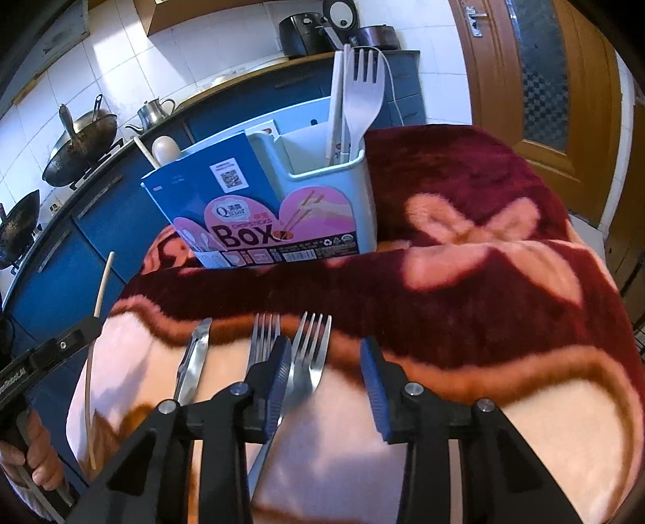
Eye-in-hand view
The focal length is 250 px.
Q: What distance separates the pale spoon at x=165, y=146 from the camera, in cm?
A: About 18.0 centimetres.
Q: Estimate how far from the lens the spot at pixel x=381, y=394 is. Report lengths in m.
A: Around 0.078 metres.
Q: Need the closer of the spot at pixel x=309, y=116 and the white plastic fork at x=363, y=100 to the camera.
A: Looks like the white plastic fork at x=363, y=100.
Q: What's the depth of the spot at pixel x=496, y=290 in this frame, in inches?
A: 5.0 inches.
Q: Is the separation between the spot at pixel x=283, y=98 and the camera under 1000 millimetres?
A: Yes.
